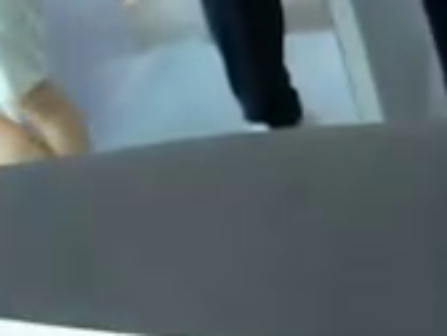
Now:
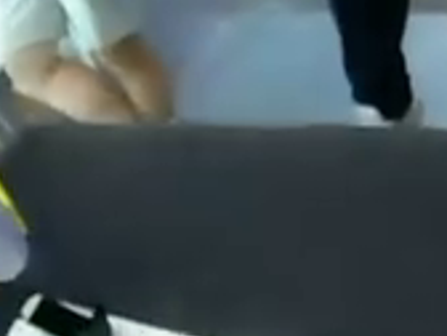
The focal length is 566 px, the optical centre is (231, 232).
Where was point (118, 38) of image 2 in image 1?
[29, 87]
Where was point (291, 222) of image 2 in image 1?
[123, 223]
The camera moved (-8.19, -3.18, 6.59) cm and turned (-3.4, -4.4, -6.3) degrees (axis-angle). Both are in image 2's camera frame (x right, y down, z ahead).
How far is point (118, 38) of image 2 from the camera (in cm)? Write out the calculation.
In image 1: (29, 87)
Lens distortion: too large to triangulate
Depth by eye: about 117.9 cm
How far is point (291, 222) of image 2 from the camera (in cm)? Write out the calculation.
In image 1: (123, 223)
Lens distortion: small
Corrected for the turn = (123, 223) rotated by (3.4, 4.4, 6.3) degrees = (171, 180)
Shift in x = 171 - 291 = -120 px
Pixels from centre = 171 - 231 = -60 px
Depth = (focal length * move right - pixels from centre * move ahead) / shift = (566 * (-8.19) - (-60) * 6.59) / (-120) = (-4635.54 - (-395.4)) / (-120) = -4240.14 / (-120) = 35.3 cm
